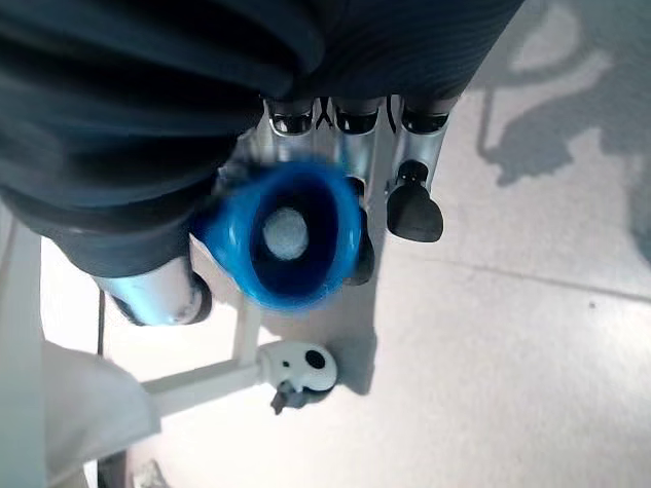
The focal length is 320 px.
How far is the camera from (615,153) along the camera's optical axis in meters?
0.383

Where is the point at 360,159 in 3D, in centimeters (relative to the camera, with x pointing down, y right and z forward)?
(-4.1, 1.7, 16.0)

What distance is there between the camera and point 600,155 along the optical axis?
393 mm

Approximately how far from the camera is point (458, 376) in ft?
1.547

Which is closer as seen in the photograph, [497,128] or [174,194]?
[174,194]

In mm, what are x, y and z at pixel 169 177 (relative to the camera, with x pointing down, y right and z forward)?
(-13, -30, 61)

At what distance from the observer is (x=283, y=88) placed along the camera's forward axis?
0.068 meters

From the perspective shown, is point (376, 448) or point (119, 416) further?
point (376, 448)

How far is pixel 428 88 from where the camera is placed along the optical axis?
98 mm

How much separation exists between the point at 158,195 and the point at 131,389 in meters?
0.398

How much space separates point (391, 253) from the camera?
1.823ft

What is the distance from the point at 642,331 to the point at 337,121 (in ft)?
1.383

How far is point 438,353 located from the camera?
49.5 cm

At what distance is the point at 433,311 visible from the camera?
0.505m

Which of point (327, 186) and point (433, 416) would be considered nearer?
point (327, 186)

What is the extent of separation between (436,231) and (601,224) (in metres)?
0.368

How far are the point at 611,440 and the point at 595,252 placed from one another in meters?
0.208
